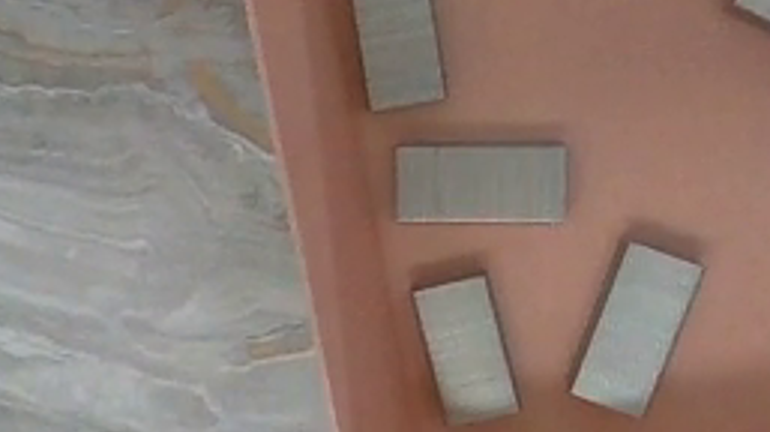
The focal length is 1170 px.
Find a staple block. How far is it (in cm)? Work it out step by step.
Position in the image: (651, 295)
Edge pixels: (606, 405), (667, 252)
Size in the image = √((667 - 606)² + (405 - 252)²) = 165 px
Actual size ≈ 2.6 cm
Distance = focal length × actual size / size in the image = 1170 × 2.6 / 165 = 18.4 cm
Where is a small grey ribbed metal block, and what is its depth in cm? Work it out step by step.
Position in the image: (477, 178)
Edge pixels: (396, 184), (564, 184)
Size in the image = 564 - 396 = 168 px
Actual size ≈ 2.7 cm
Distance = focal length × actual size / size in the image = 1170 × 2.7 / 168 = 18.8 cm
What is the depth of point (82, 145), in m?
0.205
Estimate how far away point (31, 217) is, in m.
0.208
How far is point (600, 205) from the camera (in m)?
0.188
